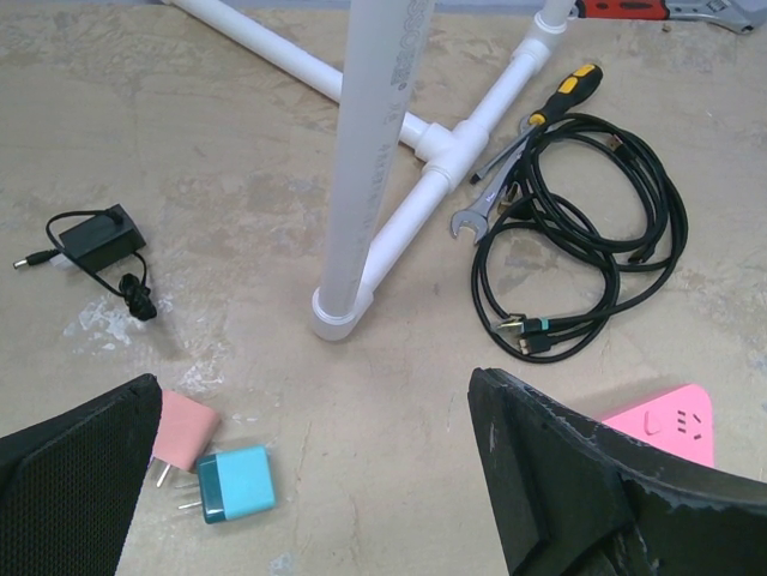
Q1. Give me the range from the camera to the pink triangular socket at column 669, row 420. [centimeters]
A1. approx. 36.4 centimeters

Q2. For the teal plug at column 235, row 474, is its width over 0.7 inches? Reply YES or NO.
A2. YES

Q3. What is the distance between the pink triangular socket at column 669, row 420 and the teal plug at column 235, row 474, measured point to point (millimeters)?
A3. approx. 304 millimeters

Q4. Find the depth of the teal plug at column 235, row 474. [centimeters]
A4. approx. 32.5 centimeters

